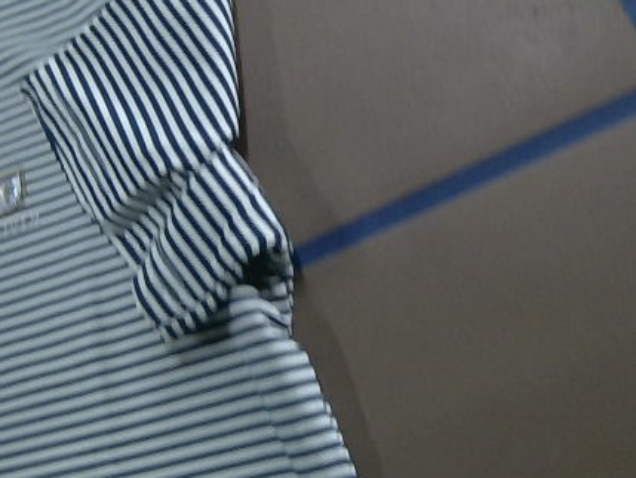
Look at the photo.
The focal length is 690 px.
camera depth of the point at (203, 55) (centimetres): 30.3
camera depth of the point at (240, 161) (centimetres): 28.8
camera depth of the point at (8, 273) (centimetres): 33.3
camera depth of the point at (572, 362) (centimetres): 23.7
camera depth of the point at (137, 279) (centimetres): 28.9
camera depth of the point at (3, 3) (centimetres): 36.7
